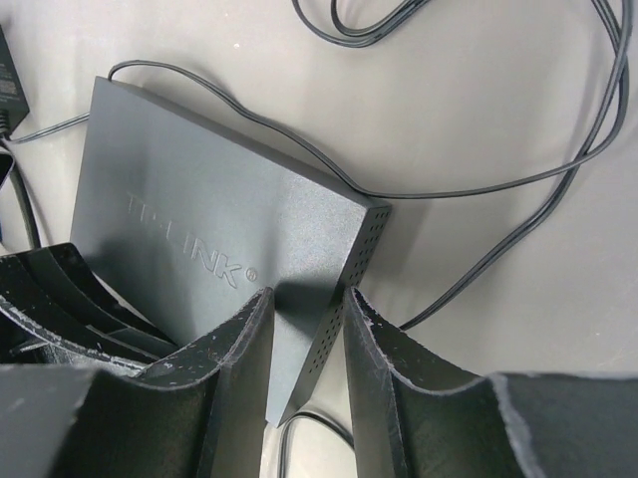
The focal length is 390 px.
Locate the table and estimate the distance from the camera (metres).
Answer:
(498, 90), 0.127 metres

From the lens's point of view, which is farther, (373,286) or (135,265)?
(135,265)

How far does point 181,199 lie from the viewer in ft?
0.58

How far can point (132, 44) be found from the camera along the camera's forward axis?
211 mm

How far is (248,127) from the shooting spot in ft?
0.59

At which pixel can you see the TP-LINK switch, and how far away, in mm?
(200, 219), 173 mm

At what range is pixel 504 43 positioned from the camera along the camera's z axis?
0.12m

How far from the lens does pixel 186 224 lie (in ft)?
0.58

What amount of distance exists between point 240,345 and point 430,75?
0.11m

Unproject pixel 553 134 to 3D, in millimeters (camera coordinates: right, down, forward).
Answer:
(73, -34, 121)

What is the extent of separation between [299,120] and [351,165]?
1.23 inches

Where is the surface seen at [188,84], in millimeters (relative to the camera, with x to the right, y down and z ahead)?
(-65, -79, 194)

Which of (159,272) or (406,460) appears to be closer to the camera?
(406,460)

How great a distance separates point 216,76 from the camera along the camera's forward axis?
185 mm

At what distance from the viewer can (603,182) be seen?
11.6cm

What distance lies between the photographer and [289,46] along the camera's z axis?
0.536 feet

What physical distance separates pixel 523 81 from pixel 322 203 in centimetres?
7.6

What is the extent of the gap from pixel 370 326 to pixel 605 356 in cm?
8.0

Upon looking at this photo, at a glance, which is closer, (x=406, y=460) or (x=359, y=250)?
(x=406, y=460)
